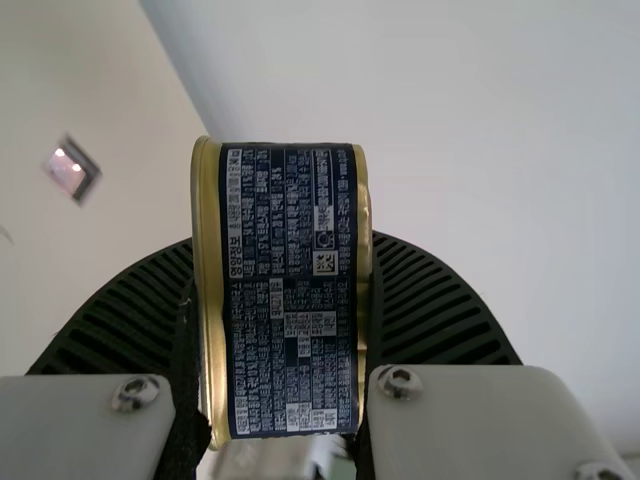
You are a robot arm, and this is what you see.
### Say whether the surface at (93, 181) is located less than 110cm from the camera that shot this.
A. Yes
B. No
A. Yes

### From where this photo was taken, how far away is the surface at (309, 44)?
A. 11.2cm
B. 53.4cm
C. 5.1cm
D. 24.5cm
B. 53.4cm

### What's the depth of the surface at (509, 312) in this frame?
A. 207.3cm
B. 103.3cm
B. 103.3cm

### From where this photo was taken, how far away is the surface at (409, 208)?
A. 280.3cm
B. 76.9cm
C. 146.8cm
B. 76.9cm

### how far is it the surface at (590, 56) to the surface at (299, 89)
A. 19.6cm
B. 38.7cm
B. 38.7cm

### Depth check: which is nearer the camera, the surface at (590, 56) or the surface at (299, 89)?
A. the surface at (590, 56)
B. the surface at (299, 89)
A. the surface at (590, 56)

